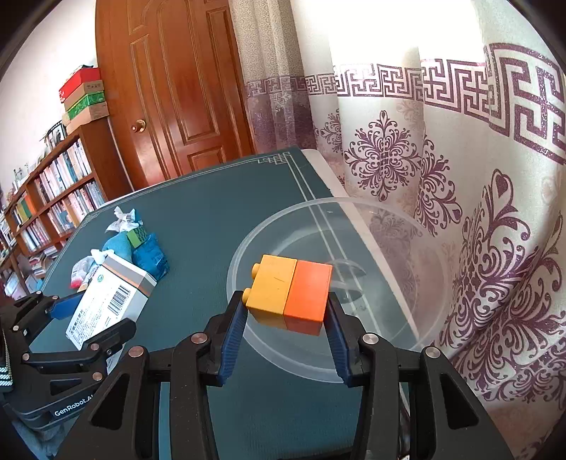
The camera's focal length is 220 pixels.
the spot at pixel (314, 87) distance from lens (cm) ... 39.3
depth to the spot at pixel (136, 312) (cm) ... 14.3
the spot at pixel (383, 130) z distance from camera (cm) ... 25.5
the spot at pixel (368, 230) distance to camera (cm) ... 27.7
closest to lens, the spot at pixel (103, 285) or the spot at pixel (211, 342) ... spot at pixel (211, 342)
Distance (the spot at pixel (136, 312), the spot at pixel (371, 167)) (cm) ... 33.6
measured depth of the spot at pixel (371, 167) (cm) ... 28.9
